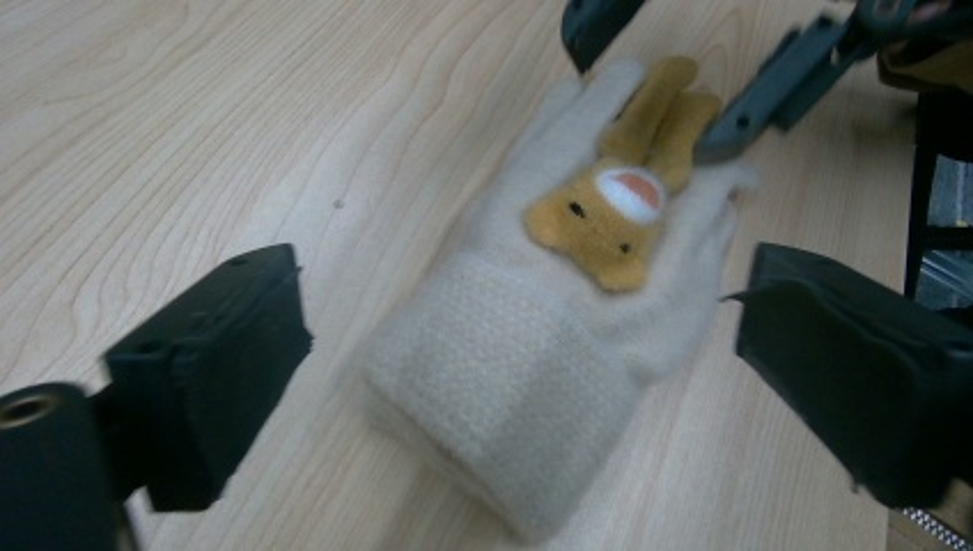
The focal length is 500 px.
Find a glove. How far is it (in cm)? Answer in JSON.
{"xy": [512, 361], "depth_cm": 13.6}
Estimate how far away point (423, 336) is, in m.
0.14
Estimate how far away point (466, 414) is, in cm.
13.3
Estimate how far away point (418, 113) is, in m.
0.23
